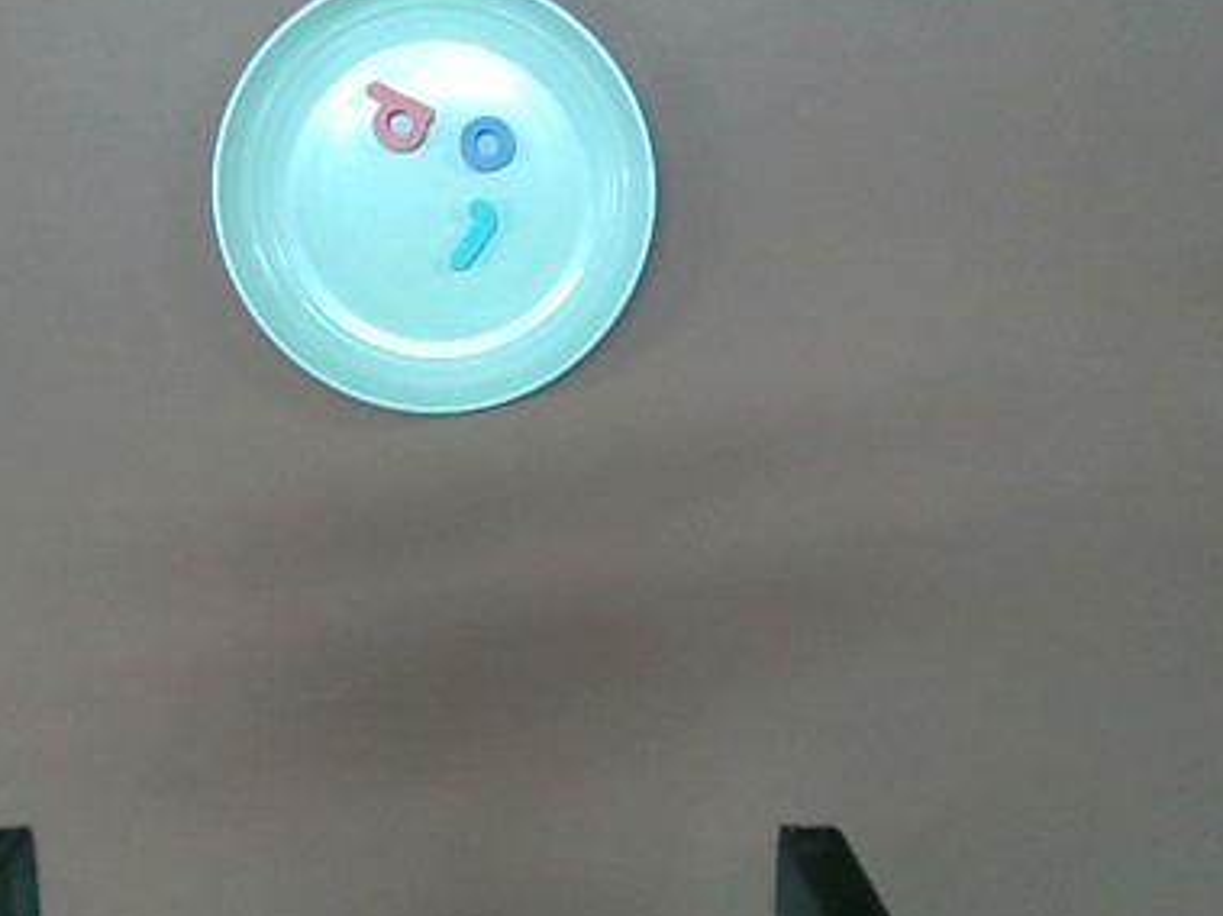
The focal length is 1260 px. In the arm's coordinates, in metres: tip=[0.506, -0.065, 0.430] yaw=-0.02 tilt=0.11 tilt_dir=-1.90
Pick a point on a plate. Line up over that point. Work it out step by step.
Plate: pixel (434, 149)
Where the gripper would land: (499, 337)
Gap right in the picture ≈ -0.028 m
Gap up in the picture ≈ 0.086 m
Picture right, in the arm's axes = (cos(yaw), sin(yaw)) = (cos(-0.02), sin(-0.02)) = (1.000, -0.020)
Picture up, in the arm's axes = (-sin(yaw), cos(yaw)) = (0.020, 1.000)
Move = gap right × picture right + gap up × picture up = -0.028 × (1.000, -0.020) + 0.086 × (0.020, 1.000) = (-0.026, 0.087) m
Target = tip + move = (0.506, -0.065) + (-0.026, 0.087) = (0.480, 0.022) m
Distance to move = √((-0.026)² + 0.087²) = 0.091 m
Lined up already (within 0.02 m)? 0.091 ≥ 0.02, so no
